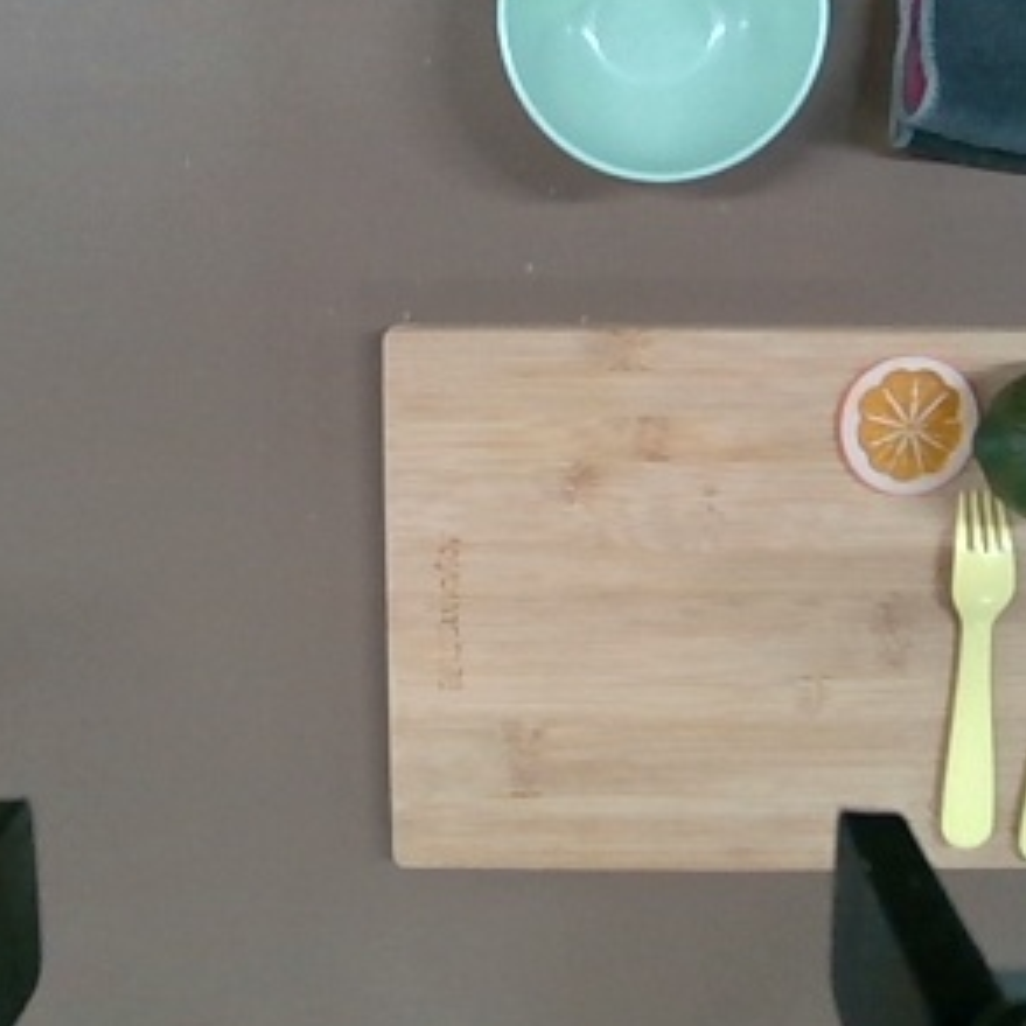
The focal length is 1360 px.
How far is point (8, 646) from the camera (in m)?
0.59
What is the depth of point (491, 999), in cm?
61.8
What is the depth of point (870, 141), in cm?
55.4
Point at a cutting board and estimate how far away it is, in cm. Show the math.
Location: (775, 593)
Endpoints: (786, 330), (786, 870)
Span in pixels = 870 - 330 = 540 px
True span ≈ 24.1 cm
Depth = focal length · true span / span in pixels = 1360 · 24.1 / 540 = 60.7 cm
